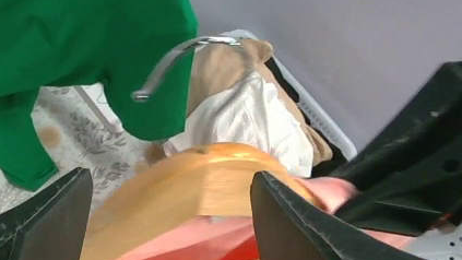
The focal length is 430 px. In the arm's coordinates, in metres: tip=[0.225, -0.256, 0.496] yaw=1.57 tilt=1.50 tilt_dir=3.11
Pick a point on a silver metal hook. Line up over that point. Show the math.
Silver metal hook: pixel (185, 49)
Spot straight below the gripper: (114, 229)
Error right in the image ≈ 0.098 m
Error up in the image ≈ 0.260 m
Image right, in the arm's axes = (cos(yaw), sin(yaw)) = (cos(1.57), sin(1.57)) = (0.001, 1.000)
Image up, in the arm's axes = (-sin(yaw), cos(yaw)) = (-1.000, 0.001)
Move = error right × image right + error up × image up = 0.098 × (0.001, 1.000) + 0.260 × (-1.000, 0.001) = (-0.260, 0.098) m
New position = tip + move = (0.225, -0.256) + (-0.260, 0.098) = (-0.035, -0.158) m
Length of the move = √((-0.260)² + 0.098²) = 0.278 m
Lined up before moving (within 0.02 m)? 0.278 ≥ 0.02, so no
